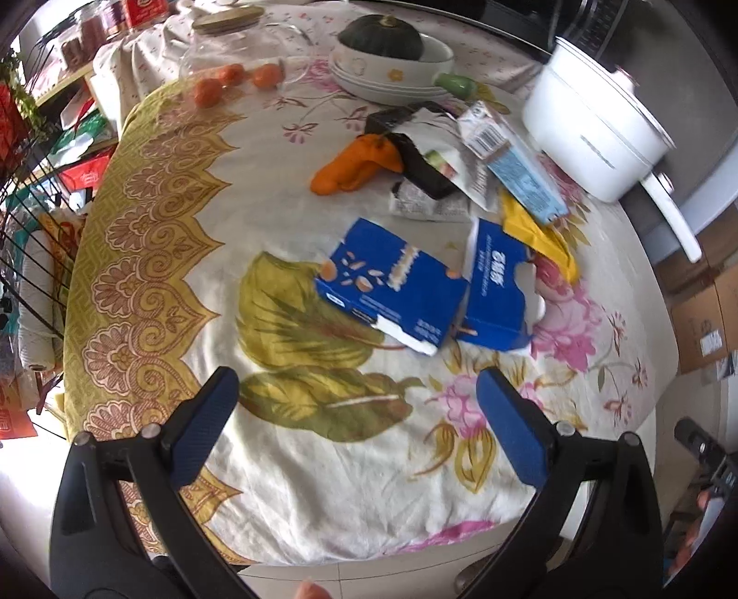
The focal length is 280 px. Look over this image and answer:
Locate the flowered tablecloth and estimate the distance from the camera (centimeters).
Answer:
(286,483), 14.1 centimeters

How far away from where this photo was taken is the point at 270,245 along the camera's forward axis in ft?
0.668

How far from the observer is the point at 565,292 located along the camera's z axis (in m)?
0.220

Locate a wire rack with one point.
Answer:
(27, 208)

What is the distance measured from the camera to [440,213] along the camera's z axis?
236mm

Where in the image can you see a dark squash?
[383,37]

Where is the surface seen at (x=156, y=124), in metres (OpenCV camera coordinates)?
(-0.258, -0.213, 0.249)

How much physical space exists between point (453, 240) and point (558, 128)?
254mm

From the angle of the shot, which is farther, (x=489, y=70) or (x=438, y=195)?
(x=489, y=70)

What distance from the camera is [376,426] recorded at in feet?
0.539

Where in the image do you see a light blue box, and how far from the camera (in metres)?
[512, 161], 0.179 metres

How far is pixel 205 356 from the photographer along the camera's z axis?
0.166 metres

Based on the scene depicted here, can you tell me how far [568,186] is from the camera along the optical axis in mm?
295

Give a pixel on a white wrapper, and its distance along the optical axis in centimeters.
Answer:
[443, 151], 18.5 centimeters

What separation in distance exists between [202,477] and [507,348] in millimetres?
232

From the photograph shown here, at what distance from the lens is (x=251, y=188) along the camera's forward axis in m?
0.222

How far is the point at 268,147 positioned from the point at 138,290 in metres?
0.178

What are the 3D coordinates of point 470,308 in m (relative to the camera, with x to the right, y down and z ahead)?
(0.077, 0.012, 0.181)

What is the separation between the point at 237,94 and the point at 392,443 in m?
0.413

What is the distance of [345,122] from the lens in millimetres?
273

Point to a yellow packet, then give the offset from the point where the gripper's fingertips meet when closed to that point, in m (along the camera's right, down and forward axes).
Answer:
(539, 229), offset (0.155, -0.086, 0.070)

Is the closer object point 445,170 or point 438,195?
point 445,170

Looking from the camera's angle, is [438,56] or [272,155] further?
[438,56]
